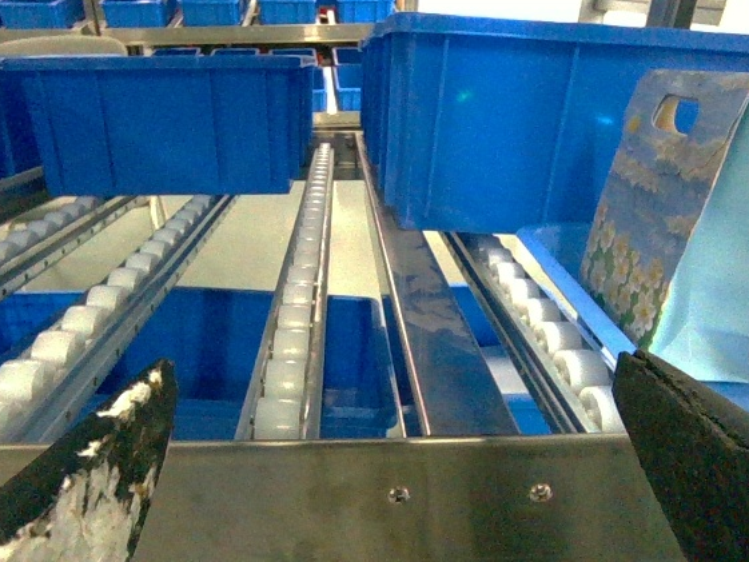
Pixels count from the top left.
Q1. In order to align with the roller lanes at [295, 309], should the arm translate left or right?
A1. Left.

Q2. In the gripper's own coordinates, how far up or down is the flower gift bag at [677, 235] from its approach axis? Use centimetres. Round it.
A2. 6 cm down.

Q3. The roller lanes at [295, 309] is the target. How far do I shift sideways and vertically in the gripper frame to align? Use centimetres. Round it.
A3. 5 cm left and 16 cm down.

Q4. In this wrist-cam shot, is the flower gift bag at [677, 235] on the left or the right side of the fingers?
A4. Right.

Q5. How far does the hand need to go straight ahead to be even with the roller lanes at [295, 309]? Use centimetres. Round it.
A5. Around 23 cm.

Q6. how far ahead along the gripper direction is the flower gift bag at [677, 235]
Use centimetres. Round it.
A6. Around 16 cm.

